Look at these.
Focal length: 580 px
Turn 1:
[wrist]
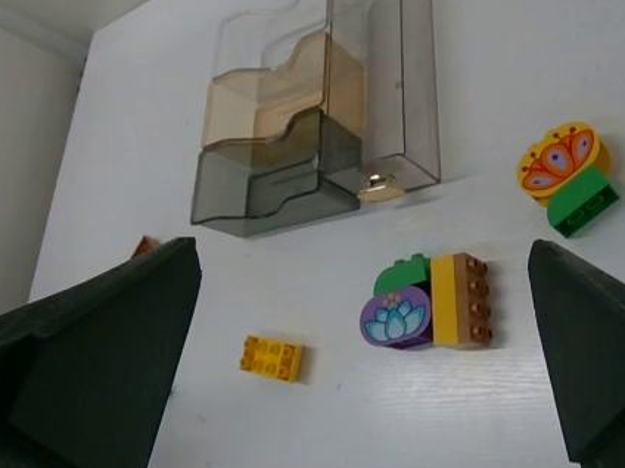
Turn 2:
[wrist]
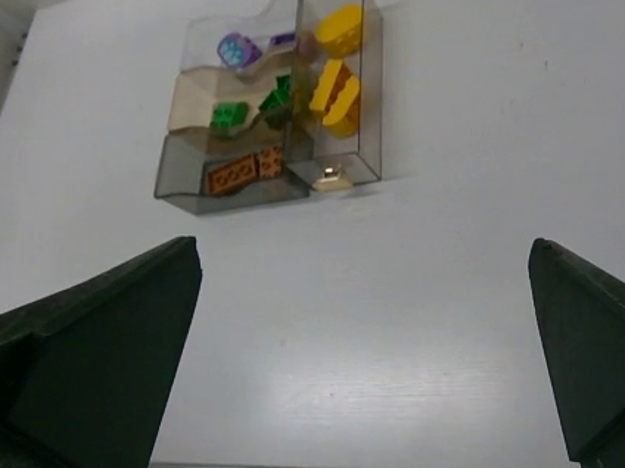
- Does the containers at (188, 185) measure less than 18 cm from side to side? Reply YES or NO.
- NO.
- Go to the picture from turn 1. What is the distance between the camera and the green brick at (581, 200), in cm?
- 37.9 cm, roughly.
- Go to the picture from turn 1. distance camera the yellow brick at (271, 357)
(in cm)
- Close to 49.9 cm.
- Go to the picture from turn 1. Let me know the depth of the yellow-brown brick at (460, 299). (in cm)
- Its depth is about 40.5 cm.
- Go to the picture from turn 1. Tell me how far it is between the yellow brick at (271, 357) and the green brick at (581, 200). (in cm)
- 29.2 cm or so.
